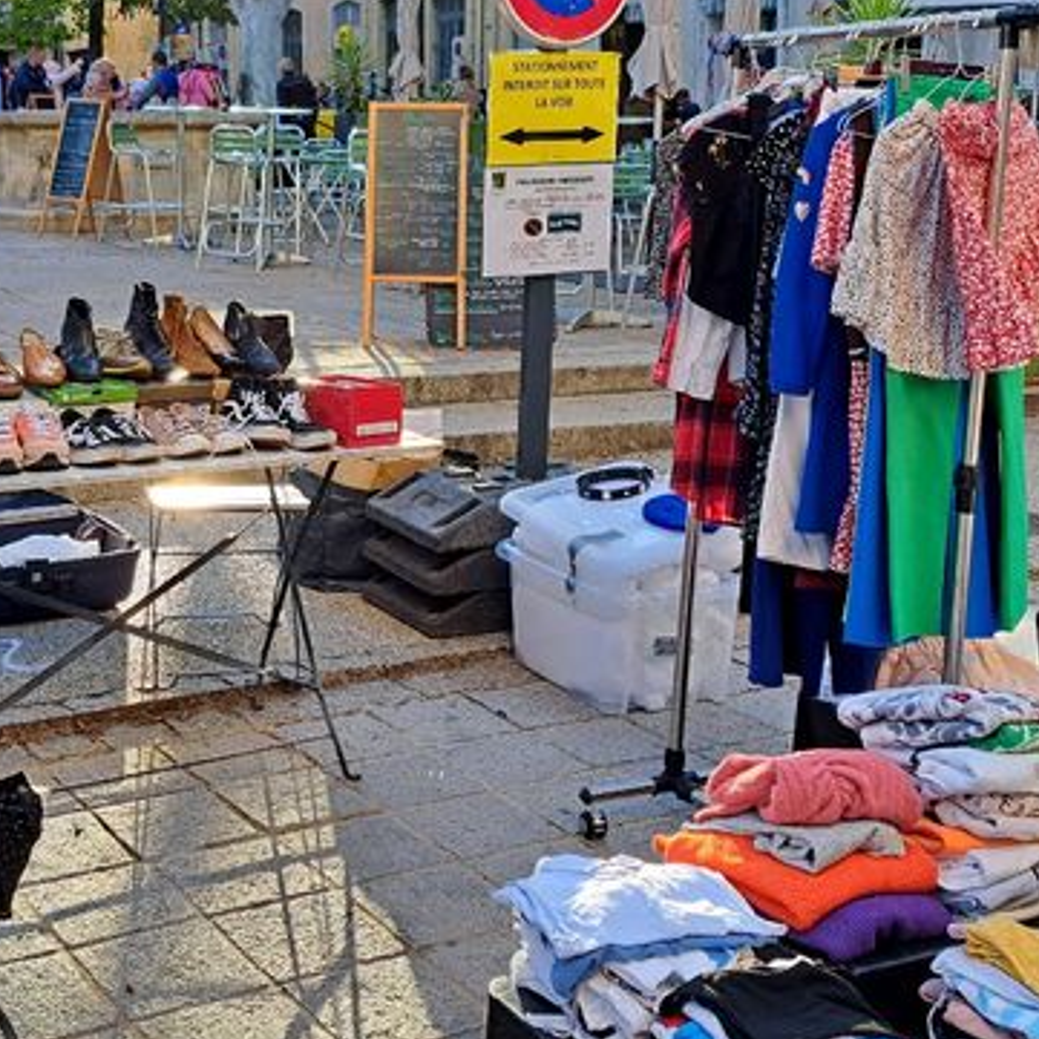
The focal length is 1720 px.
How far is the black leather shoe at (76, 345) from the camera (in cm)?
501.6
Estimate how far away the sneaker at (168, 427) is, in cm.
473.8
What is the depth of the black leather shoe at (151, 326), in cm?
520.7
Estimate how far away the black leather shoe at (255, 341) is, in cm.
520.1
